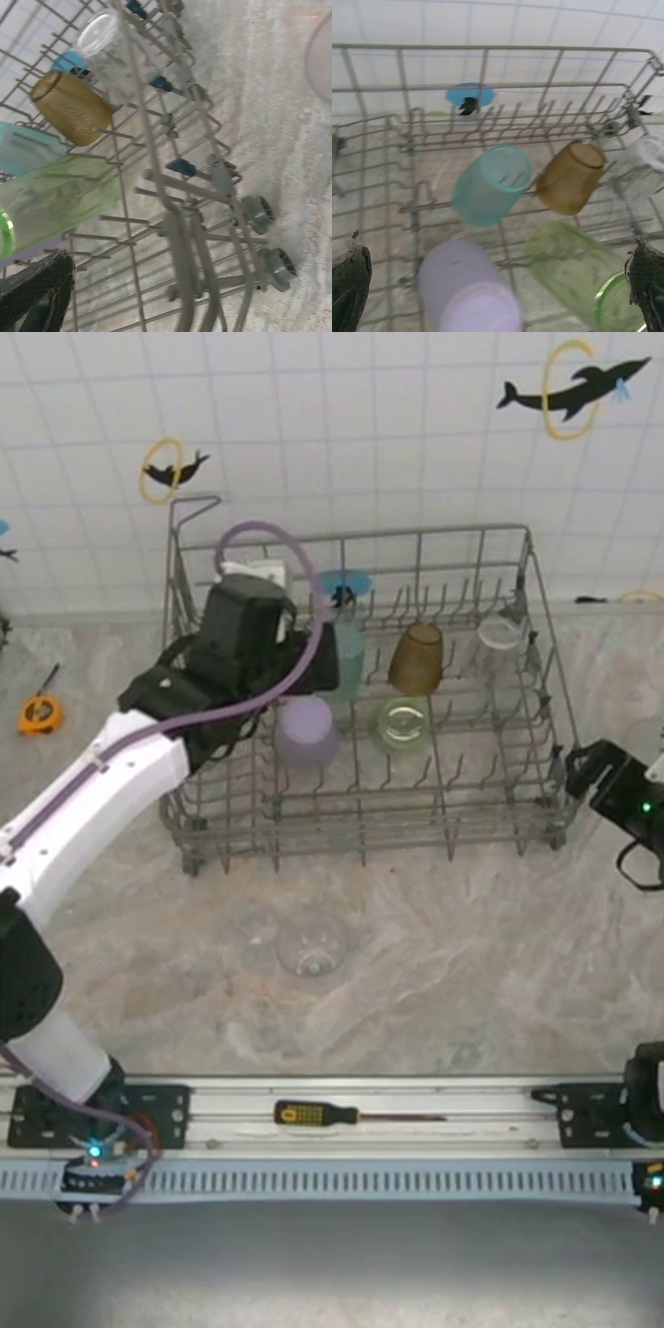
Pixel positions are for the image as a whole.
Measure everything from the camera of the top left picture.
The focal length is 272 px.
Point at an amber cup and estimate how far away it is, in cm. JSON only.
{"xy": [69, 107], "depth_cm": 31.6}
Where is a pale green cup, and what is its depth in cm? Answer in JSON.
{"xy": [39, 204], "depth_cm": 25.8}
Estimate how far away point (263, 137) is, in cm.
27.8
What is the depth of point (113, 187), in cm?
34.9
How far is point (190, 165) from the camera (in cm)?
17.9
